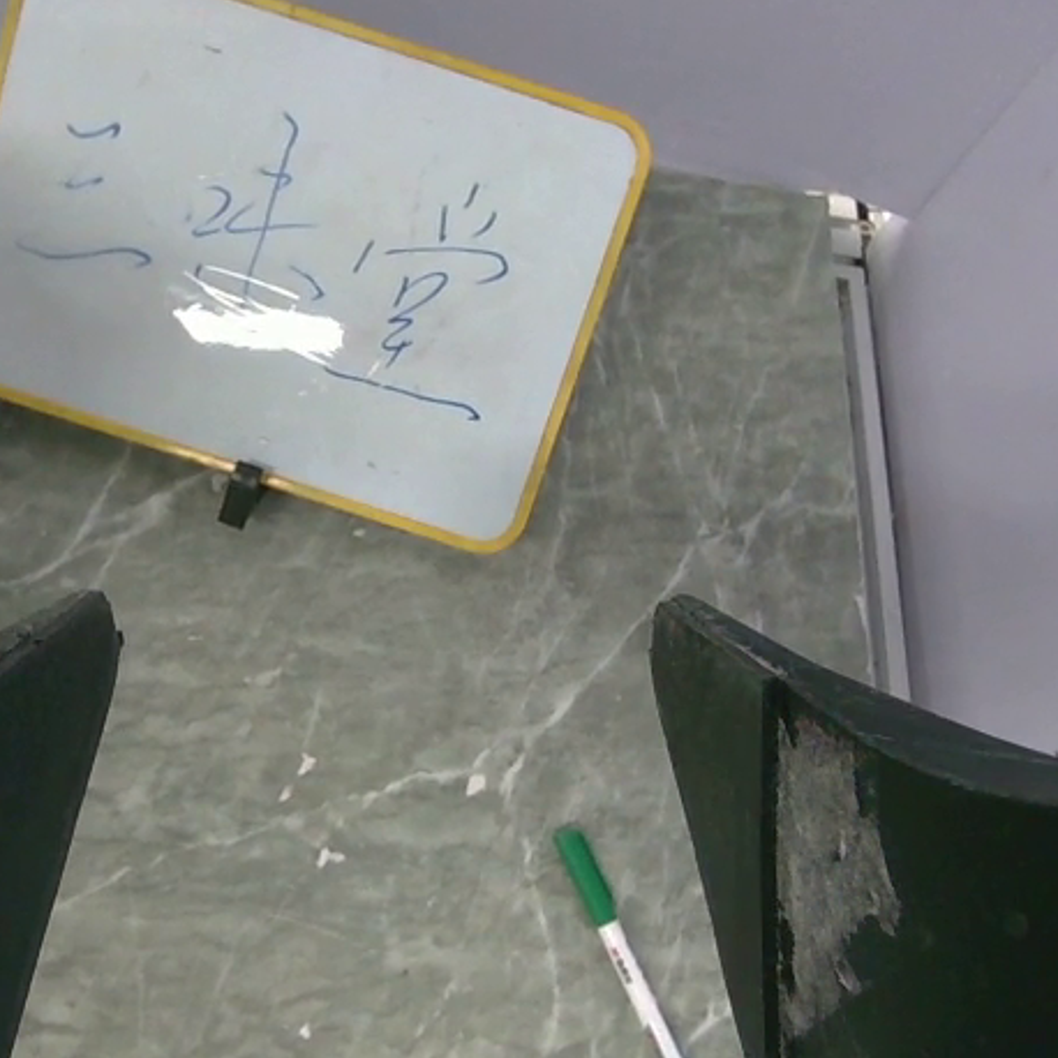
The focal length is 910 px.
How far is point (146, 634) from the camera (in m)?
0.43
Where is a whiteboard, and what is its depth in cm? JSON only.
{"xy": [310, 248], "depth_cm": 42.0}
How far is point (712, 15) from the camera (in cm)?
48.6
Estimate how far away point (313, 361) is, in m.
0.43
